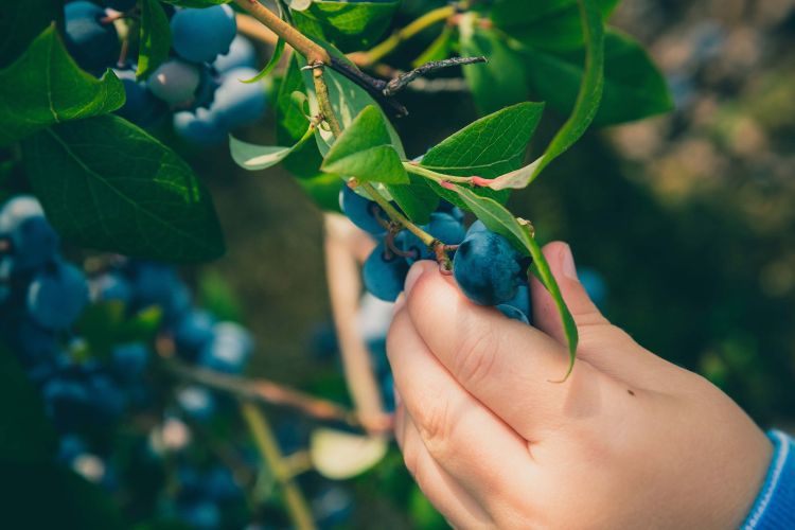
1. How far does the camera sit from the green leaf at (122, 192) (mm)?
204 millimeters
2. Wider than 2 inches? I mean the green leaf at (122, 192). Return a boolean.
False
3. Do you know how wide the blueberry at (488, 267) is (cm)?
1.3 centimeters
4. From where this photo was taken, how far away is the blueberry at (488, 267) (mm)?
172 millimeters
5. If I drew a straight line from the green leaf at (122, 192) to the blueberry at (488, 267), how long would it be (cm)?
7.5 centimeters
